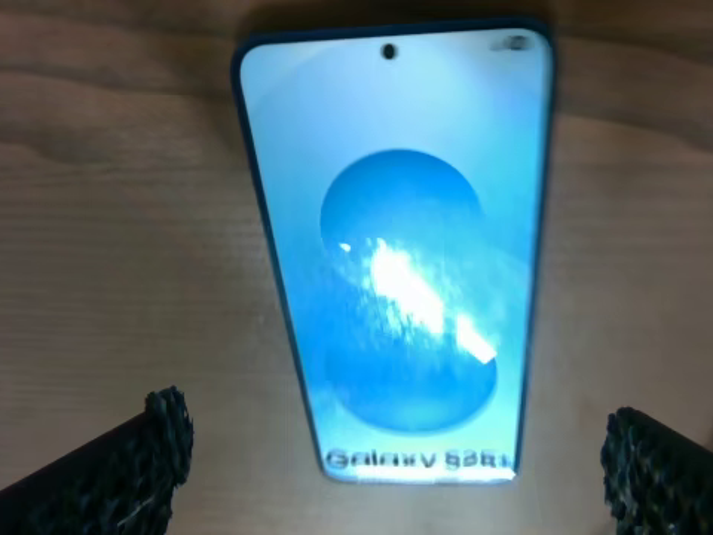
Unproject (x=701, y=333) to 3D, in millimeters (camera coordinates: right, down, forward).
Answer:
(111, 21, 145)

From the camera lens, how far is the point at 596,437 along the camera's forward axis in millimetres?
173

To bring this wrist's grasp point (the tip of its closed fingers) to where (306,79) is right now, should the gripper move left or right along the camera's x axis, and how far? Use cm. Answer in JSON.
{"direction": "left", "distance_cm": 1.8}

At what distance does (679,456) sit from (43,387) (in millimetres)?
205

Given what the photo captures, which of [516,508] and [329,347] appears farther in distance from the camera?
[516,508]

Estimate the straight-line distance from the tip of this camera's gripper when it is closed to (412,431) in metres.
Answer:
0.074

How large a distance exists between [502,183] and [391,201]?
0.028 meters

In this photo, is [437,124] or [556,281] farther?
[556,281]

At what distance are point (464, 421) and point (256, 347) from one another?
7.5cm

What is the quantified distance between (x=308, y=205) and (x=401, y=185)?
2.5 centimetres

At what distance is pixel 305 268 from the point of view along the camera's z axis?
0.138 m

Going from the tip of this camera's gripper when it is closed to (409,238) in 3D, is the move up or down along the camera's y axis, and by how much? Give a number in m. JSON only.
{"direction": "up", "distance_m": 0.042}

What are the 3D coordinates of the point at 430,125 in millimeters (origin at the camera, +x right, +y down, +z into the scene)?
(18, -34, 113)

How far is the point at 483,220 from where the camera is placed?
124 mm

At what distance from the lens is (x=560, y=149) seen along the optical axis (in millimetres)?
122

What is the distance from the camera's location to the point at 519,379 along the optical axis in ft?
0.491

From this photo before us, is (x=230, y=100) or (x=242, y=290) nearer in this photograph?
(x=230, y=100)

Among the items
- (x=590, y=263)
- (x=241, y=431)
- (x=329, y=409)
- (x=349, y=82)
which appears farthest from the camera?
(x=241, y=431)

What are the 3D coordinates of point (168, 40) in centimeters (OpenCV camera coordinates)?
(-4.5, -5.5, 12.1)

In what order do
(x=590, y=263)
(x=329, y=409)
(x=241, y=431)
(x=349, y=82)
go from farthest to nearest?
(x=241, y=431) → (x=329, y=409) → (x=590, y=263) → (x=349, y=82)

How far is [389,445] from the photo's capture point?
16.9 cm

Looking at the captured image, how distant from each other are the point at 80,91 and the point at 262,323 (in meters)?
0.082

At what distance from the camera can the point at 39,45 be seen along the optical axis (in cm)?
12.5

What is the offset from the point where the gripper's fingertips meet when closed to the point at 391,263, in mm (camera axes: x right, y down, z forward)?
(3, -35, 39)

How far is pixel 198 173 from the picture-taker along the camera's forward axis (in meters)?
0.137

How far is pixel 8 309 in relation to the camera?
0.171 metres
